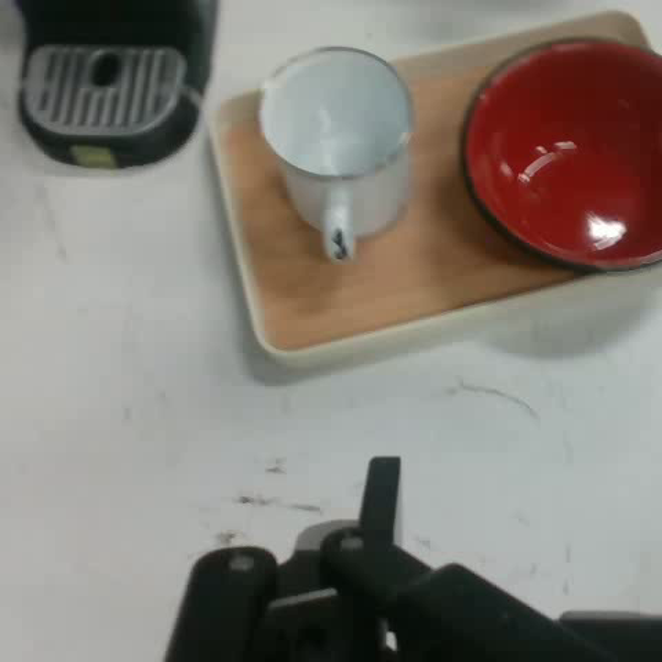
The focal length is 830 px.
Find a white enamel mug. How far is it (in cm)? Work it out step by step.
Pixel: (337, 137)
Edges: (310, 53), (384, 227)
Apparent size = sqrt((384 - 310)^2 + (227 - 53)^2) = 189 px
Physical size ≈ 10.7 cm
Distance from the camera = focal length * physical size / apparent size = 830 * 10.7 / 189 = 47.0 cm
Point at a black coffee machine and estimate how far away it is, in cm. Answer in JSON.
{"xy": [104, 69], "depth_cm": 53.8}
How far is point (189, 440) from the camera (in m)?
0.477
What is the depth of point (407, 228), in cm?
52.2
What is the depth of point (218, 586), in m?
0.116
